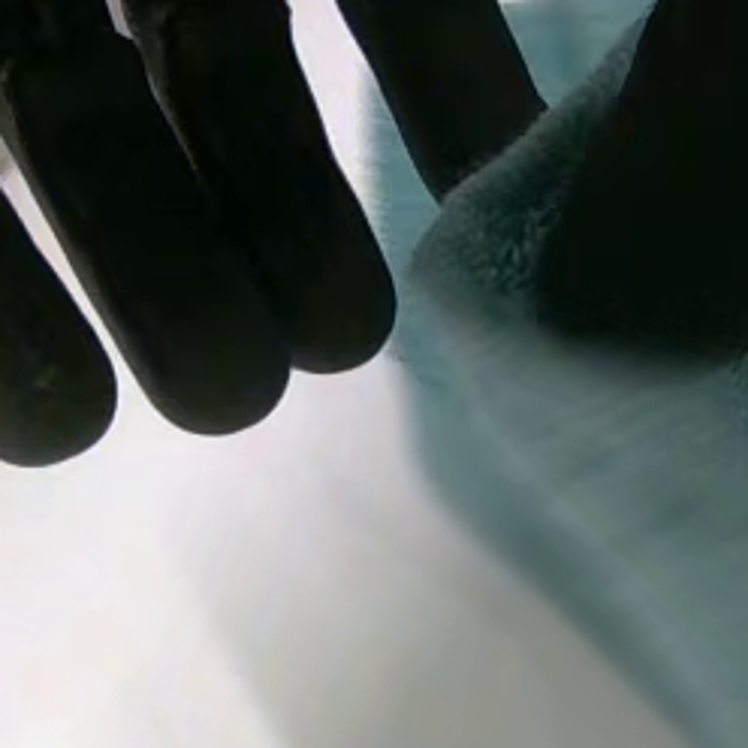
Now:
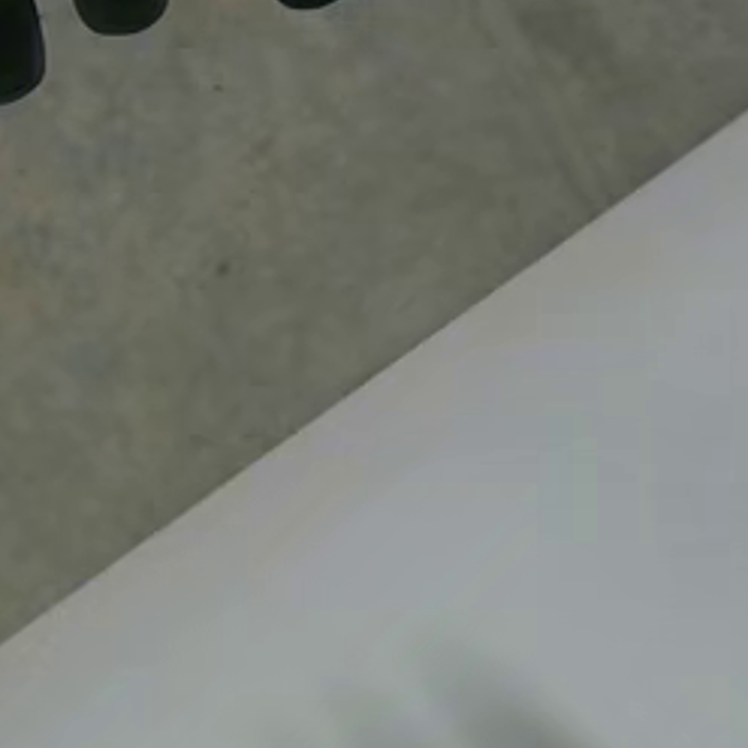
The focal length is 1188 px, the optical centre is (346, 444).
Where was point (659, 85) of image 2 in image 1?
out of view
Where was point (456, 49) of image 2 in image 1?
out of view
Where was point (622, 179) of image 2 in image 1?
out of view
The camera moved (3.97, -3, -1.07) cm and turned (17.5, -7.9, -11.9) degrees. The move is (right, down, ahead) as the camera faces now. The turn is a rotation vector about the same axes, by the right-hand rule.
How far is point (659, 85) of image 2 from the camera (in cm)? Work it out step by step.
Match in image 1: out of view, so can't triangulate
Depth by eye ≈ 69.9 cm
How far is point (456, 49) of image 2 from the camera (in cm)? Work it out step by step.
Match in image 1: out of view, so can't triangulate
Depth by eye ≈ 66.7 cm
